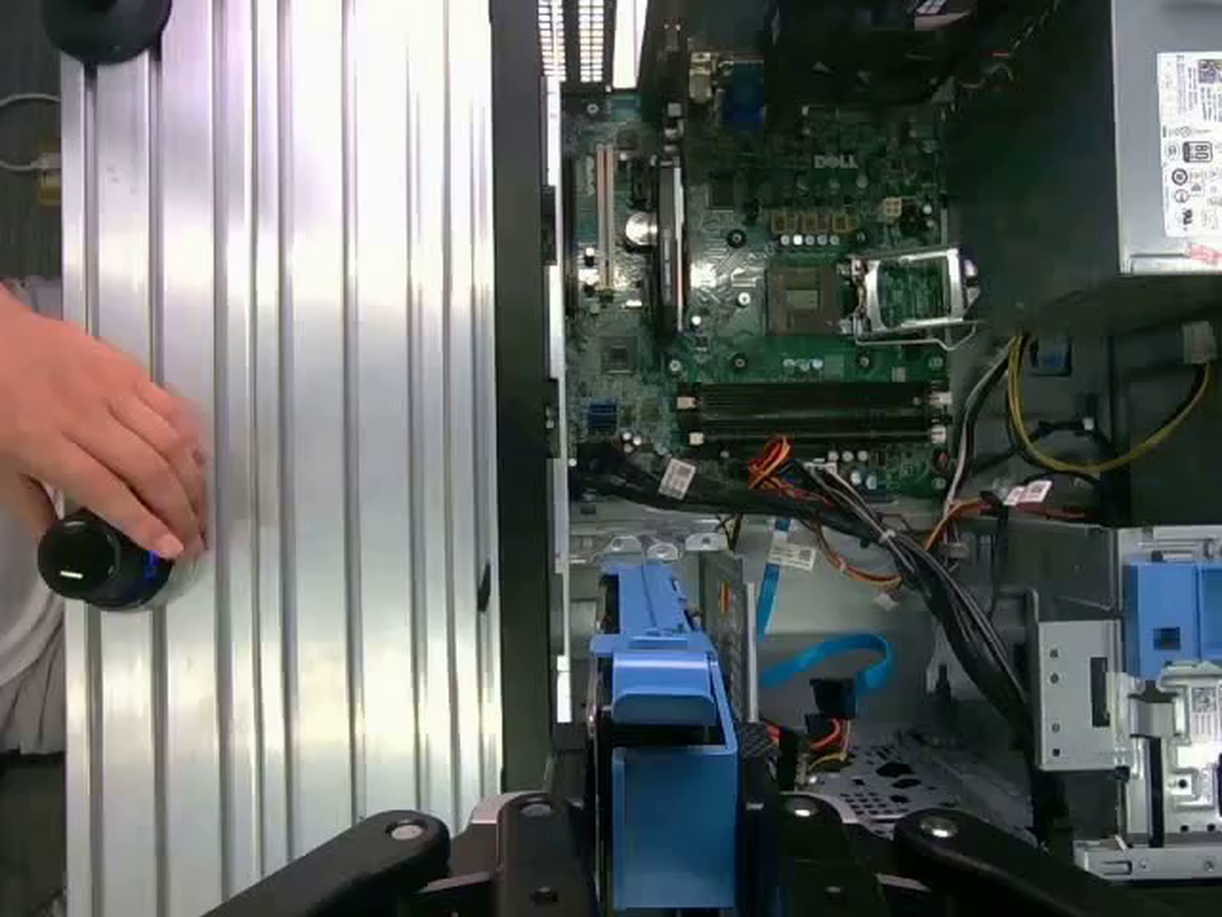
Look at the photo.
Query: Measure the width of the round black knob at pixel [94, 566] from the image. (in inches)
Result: 1.7 in
